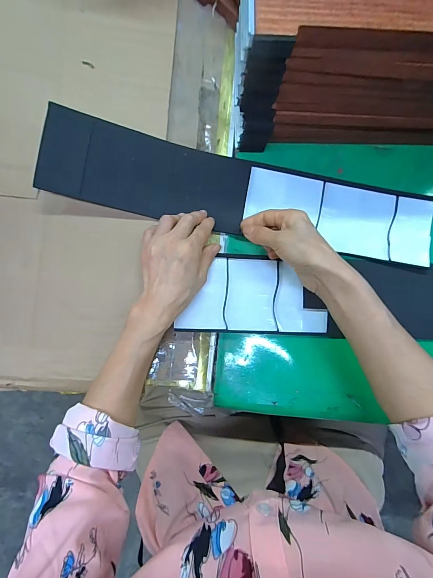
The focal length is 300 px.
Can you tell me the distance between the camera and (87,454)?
10.42 inches

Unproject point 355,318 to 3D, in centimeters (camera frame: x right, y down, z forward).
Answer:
(13.2, 2.9, 29.3)

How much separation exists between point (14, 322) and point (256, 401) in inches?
11.95

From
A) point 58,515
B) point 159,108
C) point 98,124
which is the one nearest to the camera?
point 58,515

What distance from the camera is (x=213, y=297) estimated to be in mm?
371

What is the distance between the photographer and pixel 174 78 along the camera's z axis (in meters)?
0.395

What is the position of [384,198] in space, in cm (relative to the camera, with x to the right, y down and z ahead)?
(21.9, -11.7, 40.6)

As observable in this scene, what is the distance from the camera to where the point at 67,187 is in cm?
33.4

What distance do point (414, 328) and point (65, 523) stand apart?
944 millimetres

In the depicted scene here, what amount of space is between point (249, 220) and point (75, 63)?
11.48 inches

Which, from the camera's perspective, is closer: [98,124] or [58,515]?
[58,515]

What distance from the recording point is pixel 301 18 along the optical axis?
0.782 feet

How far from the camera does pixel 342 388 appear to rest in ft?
1.245

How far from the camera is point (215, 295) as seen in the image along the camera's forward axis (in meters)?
0.371

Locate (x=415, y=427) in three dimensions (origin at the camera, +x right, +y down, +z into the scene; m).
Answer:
(0.176, 0.123, 0.271)

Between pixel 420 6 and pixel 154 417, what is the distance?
0.556 metres

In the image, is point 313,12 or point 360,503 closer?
point 313,12

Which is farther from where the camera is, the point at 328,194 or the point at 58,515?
the point at 328,194

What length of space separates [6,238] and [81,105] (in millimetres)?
185

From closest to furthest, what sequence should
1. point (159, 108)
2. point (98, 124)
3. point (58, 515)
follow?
point (58, 515), point (98, 124), point (159, 108)

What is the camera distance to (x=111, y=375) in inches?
11.58

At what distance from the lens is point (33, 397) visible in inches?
38.18

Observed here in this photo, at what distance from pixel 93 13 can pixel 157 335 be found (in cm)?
41.9
